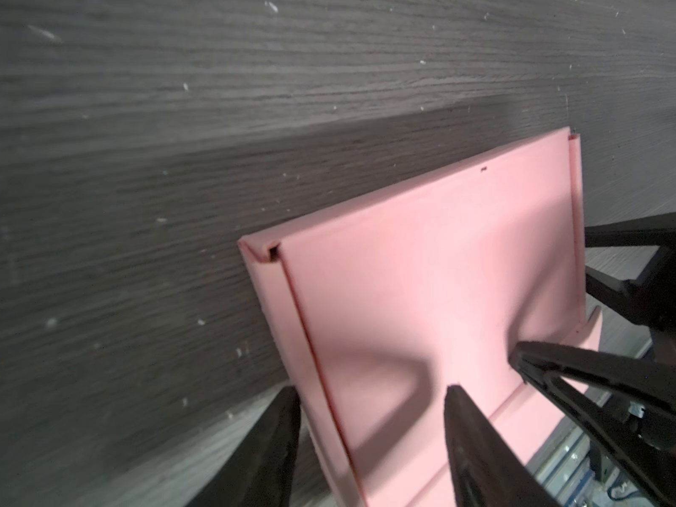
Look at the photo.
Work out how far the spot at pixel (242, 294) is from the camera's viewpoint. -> The spot at pixel (242, 294) sits about 106 mm away.
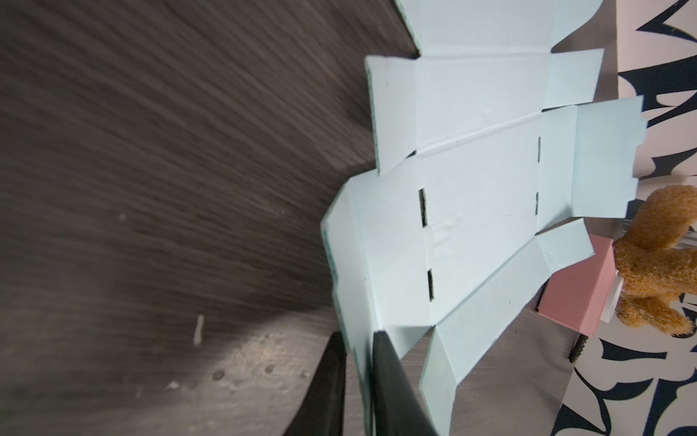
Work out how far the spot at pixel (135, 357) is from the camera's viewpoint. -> The spot at pixel (135, 357) sits about 71 mm away.
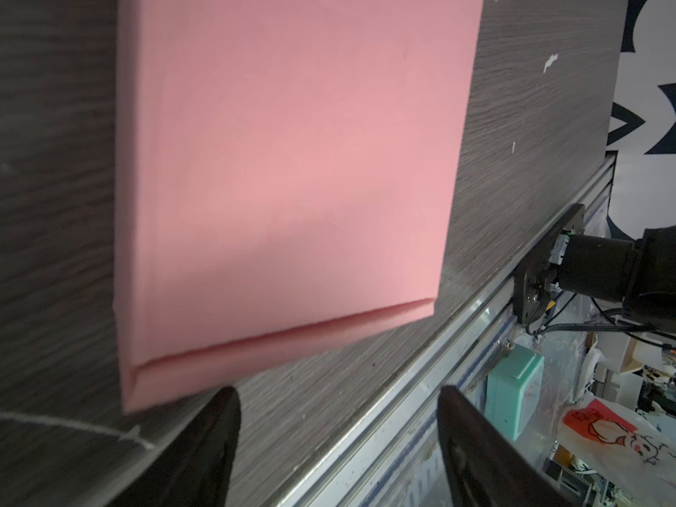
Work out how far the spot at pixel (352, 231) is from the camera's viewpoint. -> The spot at pixel (352, 231) sits about 80 mm away.
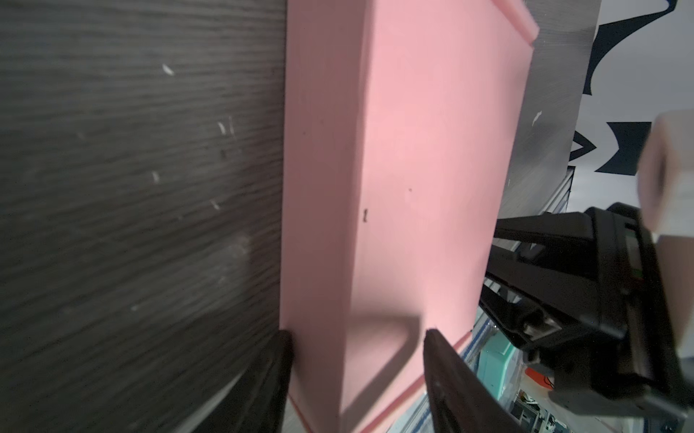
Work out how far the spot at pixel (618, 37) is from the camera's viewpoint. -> The spot at pixel (618, 37) sits about 445 mm away.
